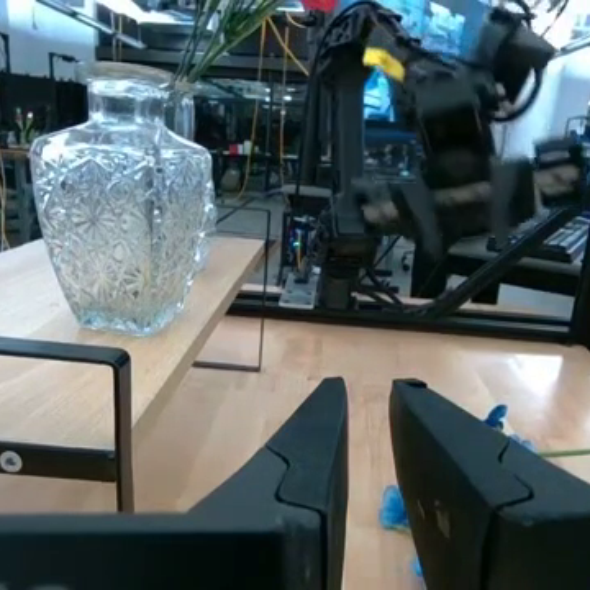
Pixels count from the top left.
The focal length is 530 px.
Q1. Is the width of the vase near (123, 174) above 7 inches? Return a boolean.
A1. false

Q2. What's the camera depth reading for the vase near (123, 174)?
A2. 9.7 inches

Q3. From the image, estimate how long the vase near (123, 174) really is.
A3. 5.2 inches

